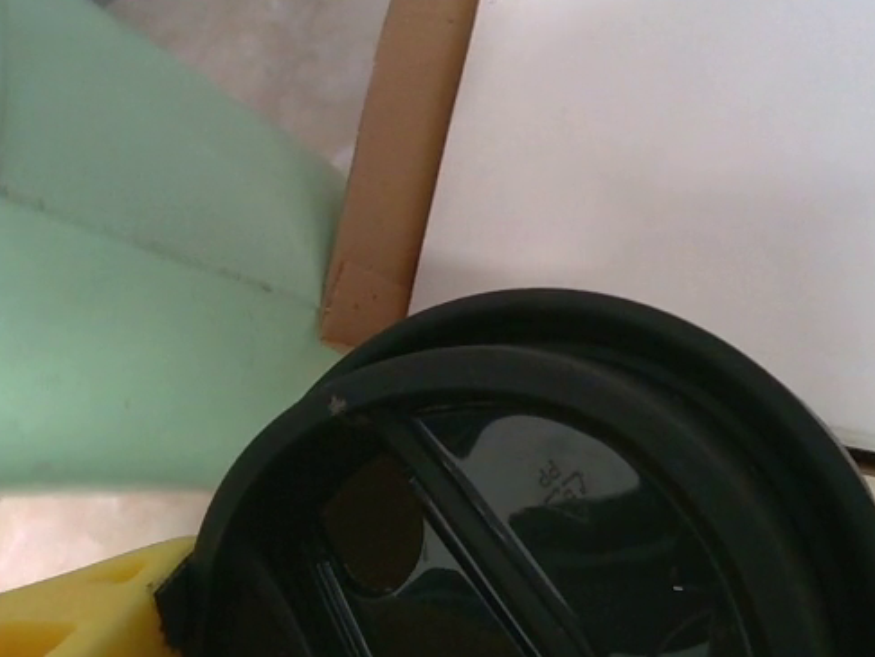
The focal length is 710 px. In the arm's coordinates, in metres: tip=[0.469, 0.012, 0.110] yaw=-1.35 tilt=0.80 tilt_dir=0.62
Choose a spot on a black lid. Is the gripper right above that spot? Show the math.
Black lid: at (542, 539)
Spot straight below the gripper: (529, 579)
Offset right in the image ≈ 0.010 m
Offset up in the image ≈ 0.006 m
Image right, in the arm's axes = (cos(yaw), sin(yaw)) = (cos(-1.35), sin(-1.35)) = (0.219, -0.976)
Image up, in the arm's axes = (-sin(yaw), cos(yaw)) = (0.976, 0.219)
Move = offset right × image right + offset up × image up = 0.010 × (0.219, -0.976) + 0.006 × (0.976, 0.219) = (0.008, -0.008) m
Target = tip + move = (0.469, 0.012) + (0.008, -0.008) = (0.477, 0.004) m
Length of the move = √(0.008² + (-0.008)²) = 0.011 m
Lined up (within 0.02 m)? 0.011 < 0.02, so yes
